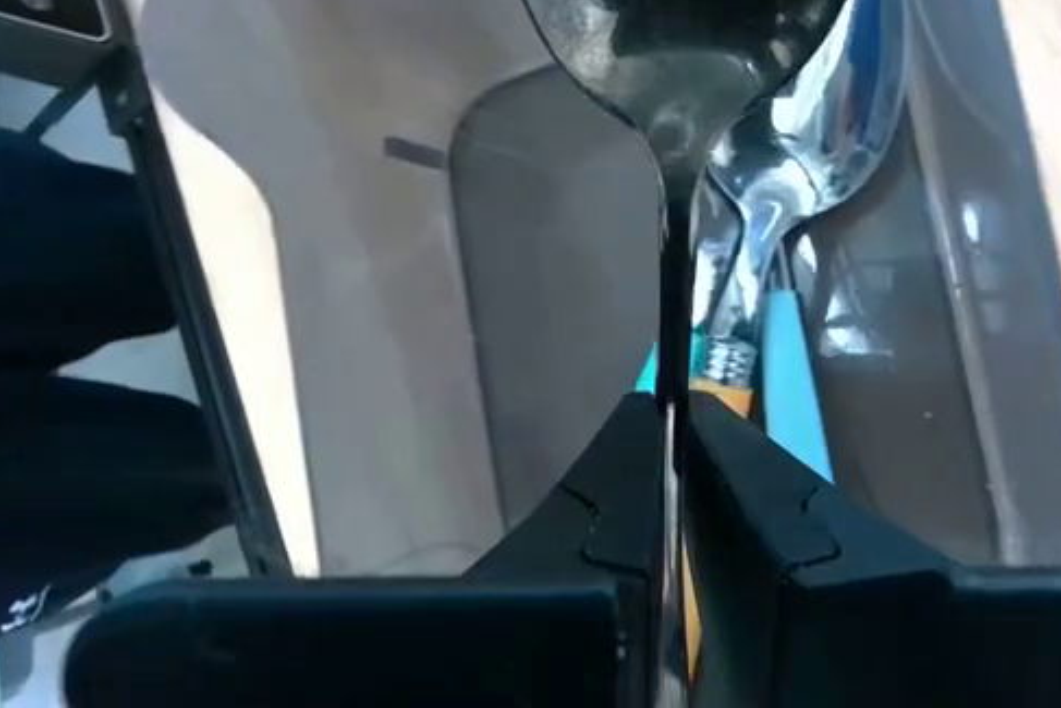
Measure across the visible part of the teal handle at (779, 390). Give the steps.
Real size ≈ 1.0 cm
Opposite edges: (762, 394), (813, 383)
Size in the image = √((813 − 762)² + (394 − 383)²) = 52 px
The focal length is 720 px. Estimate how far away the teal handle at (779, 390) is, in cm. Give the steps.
Depth = focal length × real size / size in the image = 720 × 1.0 / 52 = 13.8 cm
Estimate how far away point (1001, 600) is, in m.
0.035
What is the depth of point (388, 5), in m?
0.212
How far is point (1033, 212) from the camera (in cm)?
14.1
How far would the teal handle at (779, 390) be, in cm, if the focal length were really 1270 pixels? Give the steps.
Depth = focal length × real size / size in the image = 1270 × 1.0 / 52 = 24.4 cm
